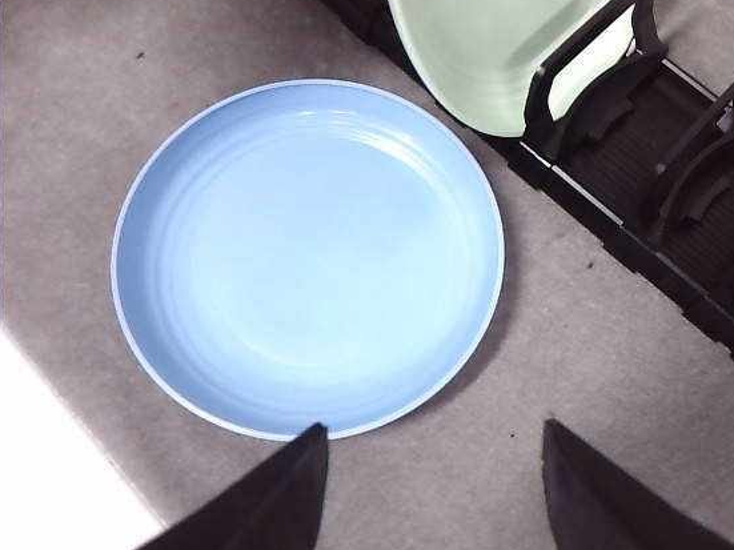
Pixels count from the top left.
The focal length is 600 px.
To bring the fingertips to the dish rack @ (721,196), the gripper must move 16.6 centimeters right, 0.0 centimeters up and 24.3 centimeters forward.
